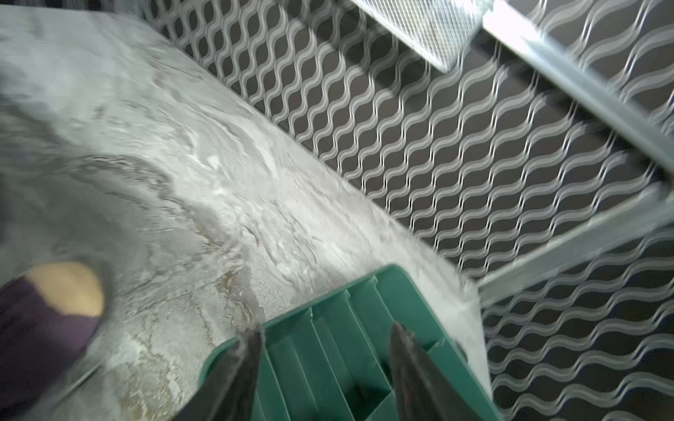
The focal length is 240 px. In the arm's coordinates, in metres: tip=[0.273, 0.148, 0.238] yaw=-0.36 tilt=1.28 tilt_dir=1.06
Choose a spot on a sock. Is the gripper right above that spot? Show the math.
Sock: at (51, 313)
Spot straight below the gripper: (222, 409)
Gap right in the image ≈ -0.172 m
Gap up in the image ≈ 0.059 m
Image right, in the arm's axes = (cos(yaw), sin(yaw)) = (cos(-0.36), sin(-0.36)) = (0.936, -0.352)
Image up, in the arm's axes = (-sin(yaw), cos(yaw)) = (0.352, 0.936)
Move = gap right × image right + gap up × image up = -0.172 × (0.936, -0.352) + 0.059 × (0.352, 0.936) = (-0.140, 0.116) m
Target = tip + move = (0.273, 0.148) + (-0.140, 0.116) = (0.133, 0.264) m
Length of the move = √((-0.140)² + 0.116²) = 0.182 m
Lined up (within 0.02 m)? 0.182 ≥ 0.02, so no
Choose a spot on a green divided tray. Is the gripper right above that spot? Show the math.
Green divided tray: at (349, 320)
Spot straight below the gripper: (222, 409)
Gap right in the image ≈ 0.122 m
Gap up in the image ≈ 0.081 m
Image right, in the arm's axes = (cos(yaw), sin(yaw)) = (cos(-0.36), sin(-0.36)) = (0.936, -0.352)
Image up, in the arm's axes = (-sin(yaw), cos(yaw)) = (0.352, 0.936)
Move = gap right × image right + gap up × image up = 0.122 × (0.936, -0.352) + 0.081 × (0.352, 0.936) = (0.143, 0.033) m
Target = tip + move = (0.273, 0.148) + (0.143, 0.033) = (0.416, 0.181) m
Length of the move = √(0.143² + 0.033²) = 0.147 m
Lined up (within 0.02 m)? 0.147 ≥ 0.02, so no
